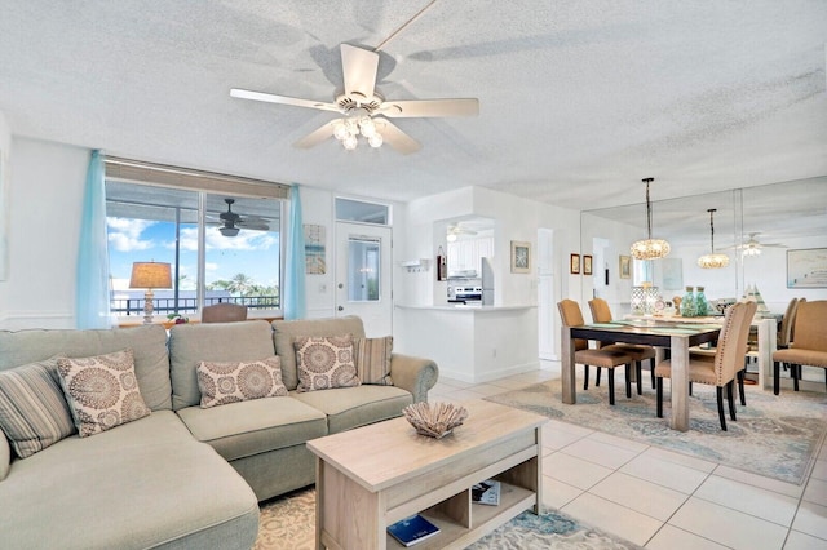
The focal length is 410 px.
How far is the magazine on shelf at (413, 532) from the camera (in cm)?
167.2
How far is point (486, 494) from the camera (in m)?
1.95
